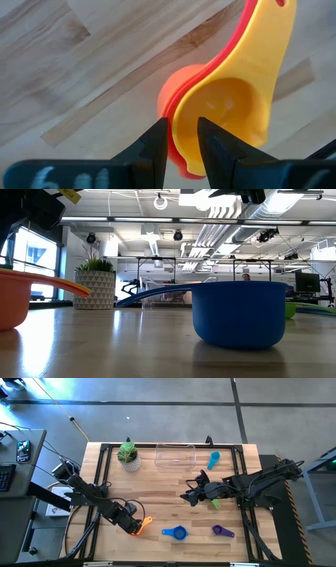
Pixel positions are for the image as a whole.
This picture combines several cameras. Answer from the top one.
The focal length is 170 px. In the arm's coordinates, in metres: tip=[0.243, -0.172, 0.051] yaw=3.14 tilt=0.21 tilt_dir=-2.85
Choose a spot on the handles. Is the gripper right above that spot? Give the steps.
Handles: at (267, 39)
Where the gripper would land: (183, 123)
Gap right in the picture ≈ 0.051 m
Gap up in the picture ≈ 0.052 m
Picture right, in the arm's axes = (cos(yaw), sin(yaw)) = (cos(3.14), sin(3.14)) = (-1.000, 0.002)
Picture up, in the arm's axes = (-sin(yaw), cos(yaw)) = (-0.002, -1.000)
Move = gap right × picture right + gap up × picture up = 0.051 × (-1.000, 0.002) + 0.052 × (-0.002, -1.000) = (-0.051, -0.052) m
New position = tip + move = (0.243, -0.172) + (-0.051, -0.052) = (0.192, -0.224) m
Length of the move = √((-0.051)² + (-0.052)²) = 0.073 m
Lined up (within 0.02 m)? 0.073 ≥ 0.02, so no
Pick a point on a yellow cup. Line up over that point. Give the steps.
Yellow cup: at (230, 105)
Where the gripper would land: (183, 123)
Gap right in the picture ≈ 0.043 m
Gap up in the picture ≈ 0.003 m
Picture right, in the arm's axes = (cos(yaw), sin(yaw)) = (cos(3.14), sin(3.14)) = (-1.000, 0.002)
Picture up, in the arm's axes = (-sin(yaw), cos(yaw)) = (-0.002, -1.000)
Move = gap right × picture right + gap up × picture up = 0.043 × (-1.000, 0.002) + 0.003 × (-0.002, -1.000) = (-0.043, -0.003) m
New position = tip + move = (0.243, -0.172) + (-0.043, -0.003) = (0.200, -0.175) m
Length of the move = √((-0.043)² + (-0.003)²) = 0.043 m
Lined up already (within 0.02 m)? 0.043 ≥ 0.02, so no
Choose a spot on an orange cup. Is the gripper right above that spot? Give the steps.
Orange cup: at (173, 94)
Where the gripper would land: (183, 123)
Gap right in the picture ≈ -0.005 m
Gap up in the picture ≈ 0.018 m
Picture right, in the arm's axes = (cos(yaw), sin(yaw)) = (cos(3.14), sin(3.14)) = (-1.000, 0.002)
Picture up, in the arm's axes = (-sin(yaw), cos(yaw)) = (-0.002, -1.000)
Move = gap right × picture right + gap up × picture up = -0.005 × (-1.000, 0.002) + 0.018 × (-0.002, -1.000) = (0.005, -0.018) m
New position = tip + move = (0.243, -0.172) + (0.005, -0.018) = (0.248, -0.190) m
Length of the move = √(0.005² + (-0.018)²) = 0.019 m
Lined up (within 0.02 m)? 0.019 < 0.02, so yes
